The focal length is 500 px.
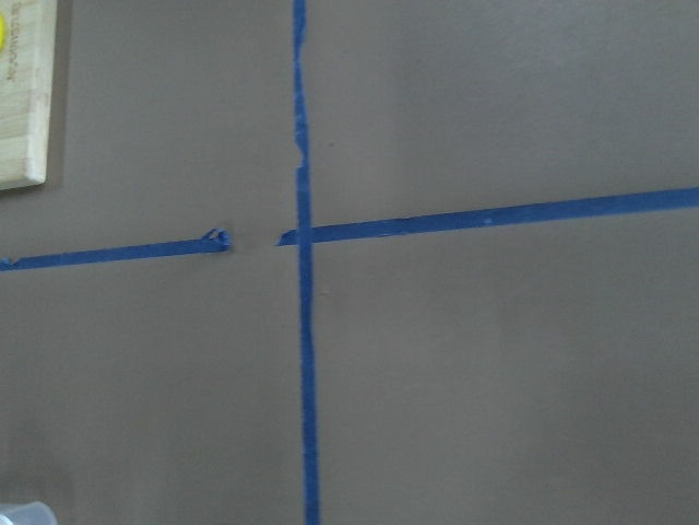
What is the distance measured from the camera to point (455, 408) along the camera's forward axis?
0.924 ft

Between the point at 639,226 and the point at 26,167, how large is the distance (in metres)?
0.427

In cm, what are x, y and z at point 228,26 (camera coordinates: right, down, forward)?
(-8.8, -16.8, 36.2)

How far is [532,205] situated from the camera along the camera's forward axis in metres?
0.279

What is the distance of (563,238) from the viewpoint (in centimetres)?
27.2

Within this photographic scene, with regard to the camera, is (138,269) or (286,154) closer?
(286,154)

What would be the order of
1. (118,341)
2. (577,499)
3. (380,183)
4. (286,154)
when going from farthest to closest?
(118,341) → (286,154) → (380,183) → (577,499)

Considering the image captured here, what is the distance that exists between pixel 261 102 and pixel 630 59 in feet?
0.736

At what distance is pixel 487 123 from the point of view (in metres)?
0.293

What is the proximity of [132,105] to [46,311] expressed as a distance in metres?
0.173

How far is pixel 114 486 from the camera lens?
1.159ft

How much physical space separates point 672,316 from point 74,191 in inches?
16.16

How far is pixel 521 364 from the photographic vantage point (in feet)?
0.894

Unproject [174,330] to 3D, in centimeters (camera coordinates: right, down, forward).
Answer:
(-12.2, 4.8, 35.0)

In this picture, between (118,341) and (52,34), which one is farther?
(52,34)

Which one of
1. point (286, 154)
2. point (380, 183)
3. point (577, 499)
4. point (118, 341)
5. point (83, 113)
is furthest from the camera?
point (83, 113)

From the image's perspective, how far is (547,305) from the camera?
0.271m

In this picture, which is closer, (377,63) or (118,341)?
(377,63)

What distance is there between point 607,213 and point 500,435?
0.131 metres

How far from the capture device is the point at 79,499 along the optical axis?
362 mm

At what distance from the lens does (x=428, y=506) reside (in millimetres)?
281

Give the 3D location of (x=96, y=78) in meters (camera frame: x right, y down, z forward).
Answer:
(-0.201, -0.144, 0.399)

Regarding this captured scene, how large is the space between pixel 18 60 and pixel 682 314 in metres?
0.497
